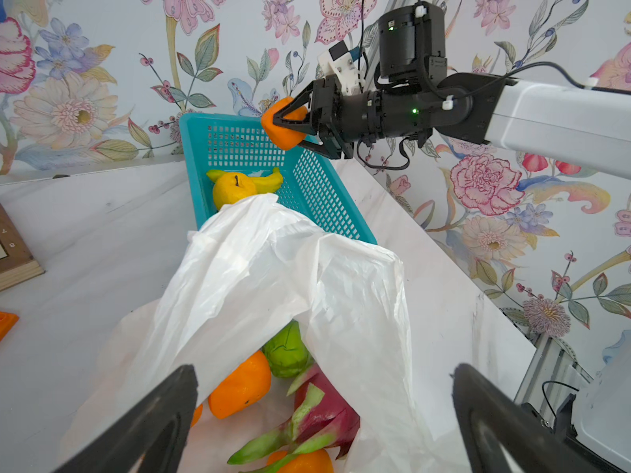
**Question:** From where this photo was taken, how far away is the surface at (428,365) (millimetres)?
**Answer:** ~452 mm.

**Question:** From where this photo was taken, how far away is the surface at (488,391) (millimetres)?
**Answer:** ~77 mm.

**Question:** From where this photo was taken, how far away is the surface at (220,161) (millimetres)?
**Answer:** ~559 mm.

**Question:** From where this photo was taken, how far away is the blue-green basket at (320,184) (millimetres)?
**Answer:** ~544 mm.

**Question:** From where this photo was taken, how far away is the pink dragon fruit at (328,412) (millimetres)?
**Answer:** ~283 mm.

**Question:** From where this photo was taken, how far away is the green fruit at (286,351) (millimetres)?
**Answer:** ~336 mm.

